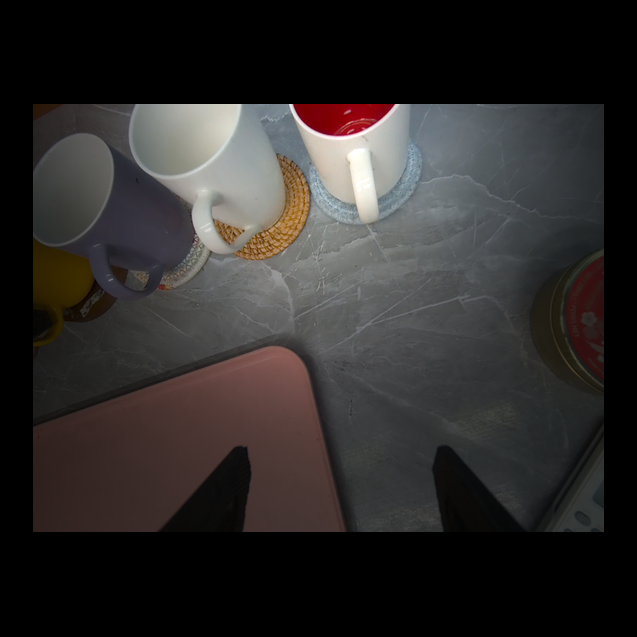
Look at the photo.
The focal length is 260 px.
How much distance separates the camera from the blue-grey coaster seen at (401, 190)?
Looks like 23.8 cm.
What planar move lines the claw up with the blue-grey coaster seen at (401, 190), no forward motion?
Slide 5.4 cm to the right and 7.2 cm up.
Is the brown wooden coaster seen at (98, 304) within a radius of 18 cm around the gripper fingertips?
nope
